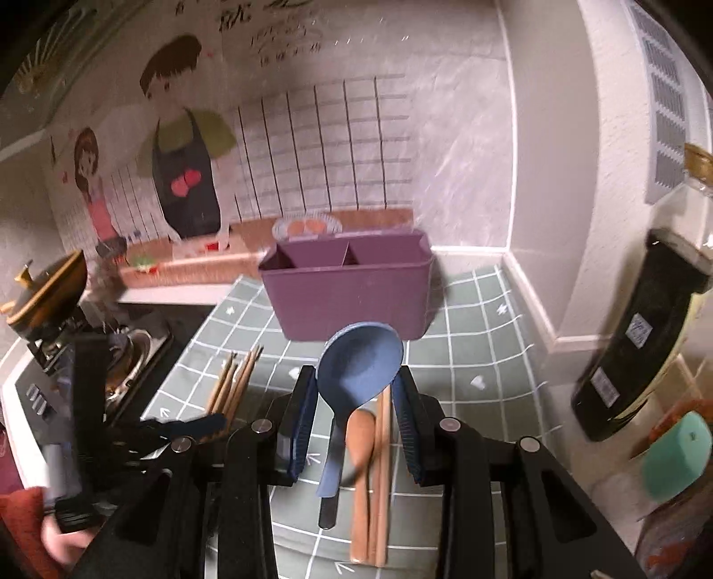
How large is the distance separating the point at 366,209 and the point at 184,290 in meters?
0.414

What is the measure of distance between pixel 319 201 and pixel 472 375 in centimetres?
31.2

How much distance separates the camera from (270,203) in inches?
15.77

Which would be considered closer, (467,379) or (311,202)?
(467,379)

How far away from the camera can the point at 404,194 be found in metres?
0.358

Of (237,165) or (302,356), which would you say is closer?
(302,356)

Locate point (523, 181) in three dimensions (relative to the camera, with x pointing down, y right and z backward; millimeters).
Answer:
(-158, 219, -283)

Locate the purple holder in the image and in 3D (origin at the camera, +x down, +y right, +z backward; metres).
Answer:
[351,290], at (-0.012, -0.003, -0.287)

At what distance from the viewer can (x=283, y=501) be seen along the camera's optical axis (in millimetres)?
179

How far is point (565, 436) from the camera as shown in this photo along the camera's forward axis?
0.183m

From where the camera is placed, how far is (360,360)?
125 millimetres

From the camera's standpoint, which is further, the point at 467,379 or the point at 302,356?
the point at 302,356

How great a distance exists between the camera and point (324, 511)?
0.562 ft

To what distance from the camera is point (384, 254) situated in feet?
1.106

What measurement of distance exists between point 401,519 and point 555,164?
13.54 inches

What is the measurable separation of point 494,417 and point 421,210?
0.932 feet

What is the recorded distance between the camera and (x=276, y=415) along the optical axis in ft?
0.284

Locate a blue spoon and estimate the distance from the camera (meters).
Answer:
[361, 364], 0.125 meters

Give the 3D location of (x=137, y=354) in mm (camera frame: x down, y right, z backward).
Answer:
(85, -354, -336)
